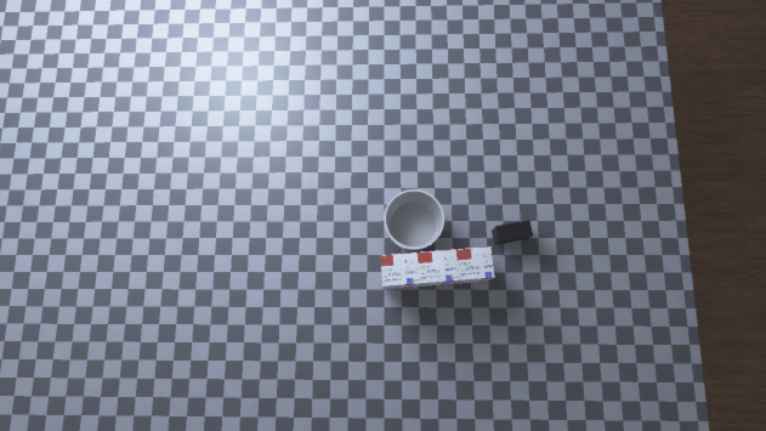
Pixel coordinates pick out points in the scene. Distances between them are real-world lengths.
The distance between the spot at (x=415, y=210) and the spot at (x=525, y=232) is 0.205 m.
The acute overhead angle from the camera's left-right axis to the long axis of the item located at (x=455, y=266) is 4°.
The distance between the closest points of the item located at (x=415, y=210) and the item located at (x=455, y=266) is 0.009 m.
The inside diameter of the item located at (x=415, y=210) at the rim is 0.101 m.
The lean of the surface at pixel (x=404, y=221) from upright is 90°.
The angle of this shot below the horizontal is 80°.
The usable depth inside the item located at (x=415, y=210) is 0.065 m.
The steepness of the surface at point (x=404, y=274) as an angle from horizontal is 0°.
